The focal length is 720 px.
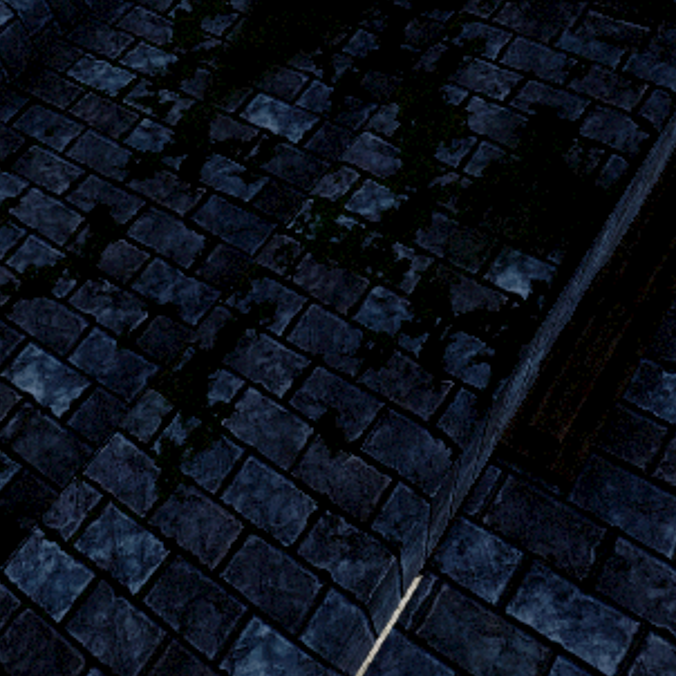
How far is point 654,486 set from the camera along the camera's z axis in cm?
208

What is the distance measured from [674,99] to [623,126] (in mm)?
260

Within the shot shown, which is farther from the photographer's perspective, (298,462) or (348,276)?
(348,276)

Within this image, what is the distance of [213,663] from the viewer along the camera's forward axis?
1.96 metres

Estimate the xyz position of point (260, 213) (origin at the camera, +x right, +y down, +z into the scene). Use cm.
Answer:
(-33, -52, 305)

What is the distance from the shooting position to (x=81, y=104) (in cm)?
347

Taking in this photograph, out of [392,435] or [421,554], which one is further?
[421,554]

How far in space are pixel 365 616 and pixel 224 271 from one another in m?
1.46

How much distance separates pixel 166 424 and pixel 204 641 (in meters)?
0.68

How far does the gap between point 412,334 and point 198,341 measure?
73 centimetres

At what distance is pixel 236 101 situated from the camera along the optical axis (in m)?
3.37

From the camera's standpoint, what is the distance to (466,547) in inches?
80.7

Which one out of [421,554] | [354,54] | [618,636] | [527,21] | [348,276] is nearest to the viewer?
[618,636]

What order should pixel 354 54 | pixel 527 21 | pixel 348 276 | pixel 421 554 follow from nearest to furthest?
pixel 348 276
pixel 421 554
pixel 527 21
pixel 354 54

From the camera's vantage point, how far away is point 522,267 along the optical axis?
8.09 feet

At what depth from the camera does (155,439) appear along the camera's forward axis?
229cm

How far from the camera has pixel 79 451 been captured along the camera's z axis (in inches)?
103

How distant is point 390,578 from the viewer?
2.23 m

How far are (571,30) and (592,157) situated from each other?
0.67 m

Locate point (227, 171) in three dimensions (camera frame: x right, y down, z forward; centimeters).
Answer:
(-50, -73, 318)

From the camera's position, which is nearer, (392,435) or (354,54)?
(392,435)

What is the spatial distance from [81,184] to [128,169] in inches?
8.8

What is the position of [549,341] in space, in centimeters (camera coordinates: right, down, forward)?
(86, 2, 294)
